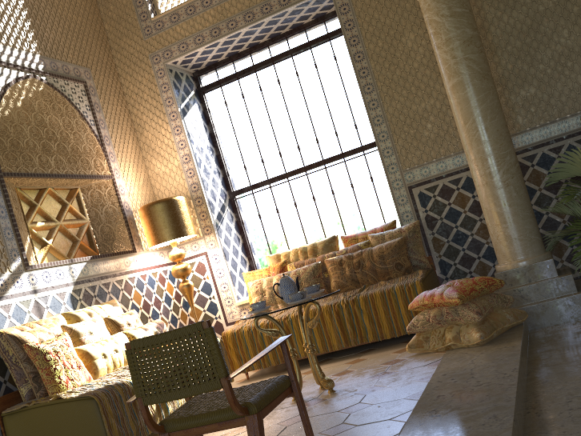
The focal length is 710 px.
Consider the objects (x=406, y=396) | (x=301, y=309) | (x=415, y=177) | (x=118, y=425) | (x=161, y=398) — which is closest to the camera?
(x=161, y=398)

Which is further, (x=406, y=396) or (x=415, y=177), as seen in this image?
(x=415, y=177)

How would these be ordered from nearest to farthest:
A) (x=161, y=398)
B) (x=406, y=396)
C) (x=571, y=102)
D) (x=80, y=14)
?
(x=161, y=398) < (x=406, y=396) < (x=571, y=102) < (x=80, y=14)

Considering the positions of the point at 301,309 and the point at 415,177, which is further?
the point at 415,177

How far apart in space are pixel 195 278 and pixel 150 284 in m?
0.95

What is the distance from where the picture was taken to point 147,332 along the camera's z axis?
8.66 metres

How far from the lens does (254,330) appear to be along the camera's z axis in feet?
31.3

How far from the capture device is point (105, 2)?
38.1 feet

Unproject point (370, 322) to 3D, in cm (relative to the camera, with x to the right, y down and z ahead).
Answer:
(102, 133, 901)

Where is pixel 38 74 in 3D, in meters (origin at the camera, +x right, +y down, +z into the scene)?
(-3.40, -1.93, 9.53)

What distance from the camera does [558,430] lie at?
4.72 meters

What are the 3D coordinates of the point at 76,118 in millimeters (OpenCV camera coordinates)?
(-3051, -1424, 10045)

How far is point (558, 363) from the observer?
6.51 metres

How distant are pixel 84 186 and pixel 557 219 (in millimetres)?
6496

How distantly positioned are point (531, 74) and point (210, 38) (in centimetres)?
468

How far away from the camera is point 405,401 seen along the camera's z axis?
19.4 ft

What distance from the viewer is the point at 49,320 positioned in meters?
7.89

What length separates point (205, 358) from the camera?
4136 millimetres

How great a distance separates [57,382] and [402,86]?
6.15 metres

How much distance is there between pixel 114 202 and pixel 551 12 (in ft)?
21.2

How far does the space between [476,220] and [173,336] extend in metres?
6.57

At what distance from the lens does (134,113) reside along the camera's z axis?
37.8ft

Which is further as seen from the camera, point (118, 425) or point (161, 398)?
point (118, 425)
